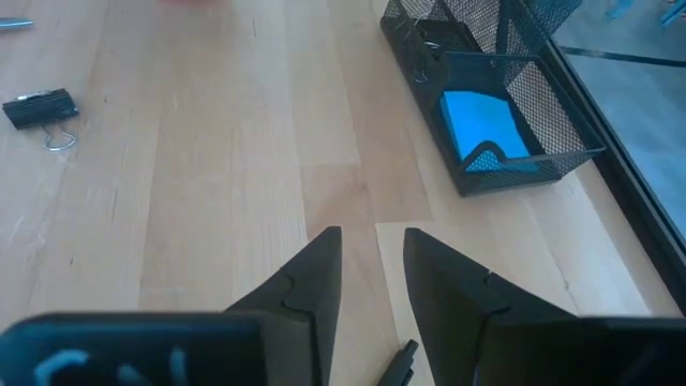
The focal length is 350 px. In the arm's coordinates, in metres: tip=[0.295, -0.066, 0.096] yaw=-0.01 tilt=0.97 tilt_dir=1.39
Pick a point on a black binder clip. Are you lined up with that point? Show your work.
Black binder clip: pixel (41, 108)
Where the gripper would land if lowered straight down: (312, 328)
Gap right in the picture: about -0.178 m
Gap up in the picture: about 0.112 m
Picture right, in the arm's axes = (cos(yaw), sin(yaw)) = (cos(-0.01), sin(-0.01)) = (1.000, -0.010)
Picture up, in the arm's axes = (-sin(yaw), cos(yaw)) = (0.010, 1.000)
Move = gap right * picture right + gap up * picture up = -0.178 * (1.000, -0.010) + 0.112 * (0.010, 1.000) = (-0.177, 0.114) m
Goal = tip + move = (0.295, -0.066) + (-0.177, 0.114) = (0.118, 0.048) m
Length of the move = sqrt((-0.177)^2 + 0.114^2) = 0.211 m
Lined up (within 0.02 m)? 0.211 >= 0.02, so no
